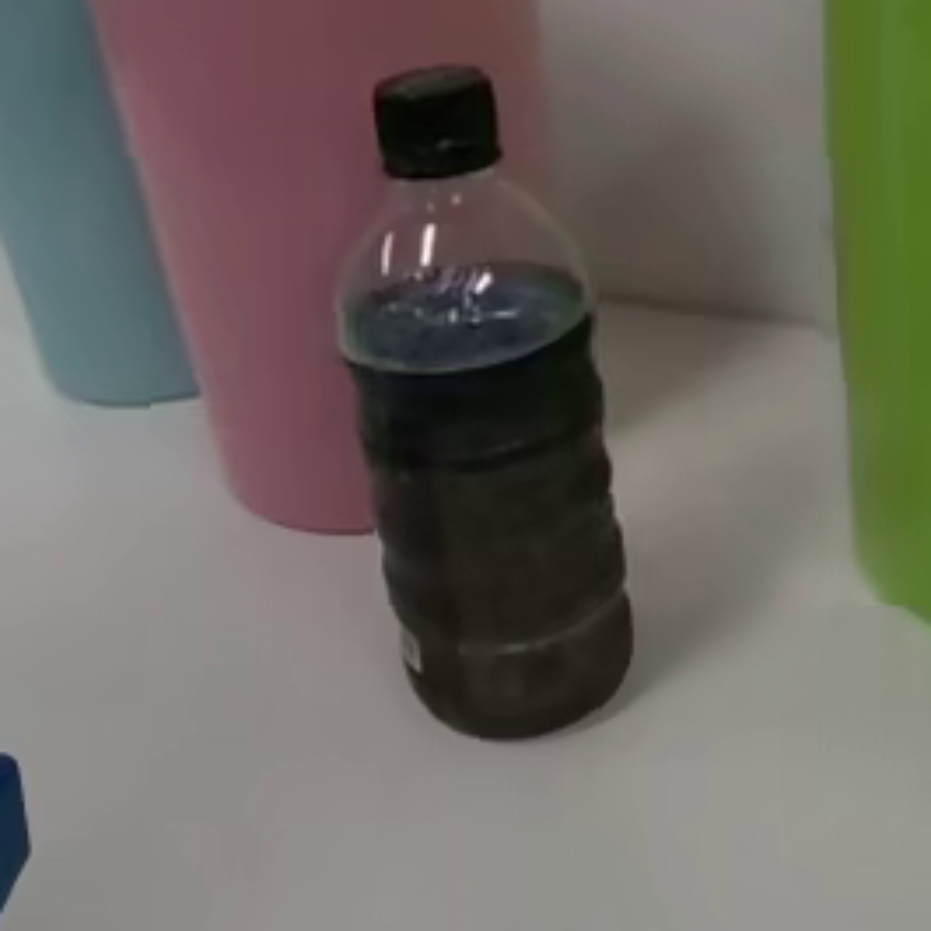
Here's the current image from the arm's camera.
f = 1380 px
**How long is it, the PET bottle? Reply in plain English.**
About 18.5 centimetres, I think.

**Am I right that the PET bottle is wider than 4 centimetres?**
yes

